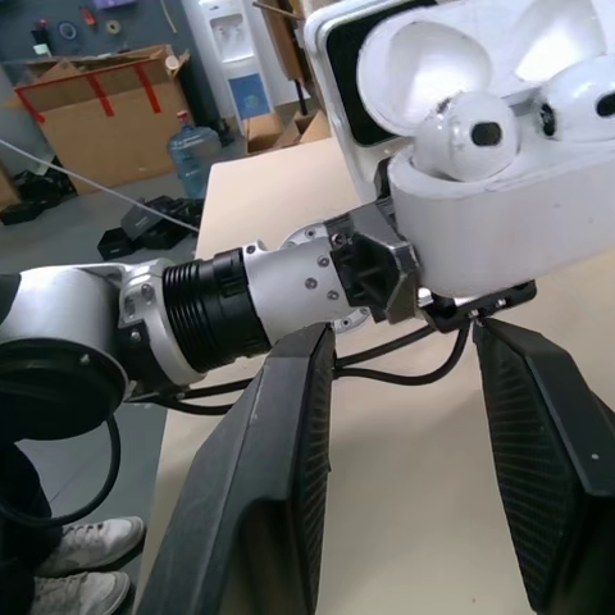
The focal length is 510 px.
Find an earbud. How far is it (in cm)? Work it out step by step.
Location: (468, 140)
Edges: (465, 92), (465, 181)
Apparent size = 181 - 92 = 89 px
Real size ≈ 1.6 cm
Depth = focal length * real size / apparent size = 510 * 1.6 / 89 = 9.2 cm
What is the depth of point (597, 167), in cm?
9.4
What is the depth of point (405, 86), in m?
0.105
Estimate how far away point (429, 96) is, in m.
0.102
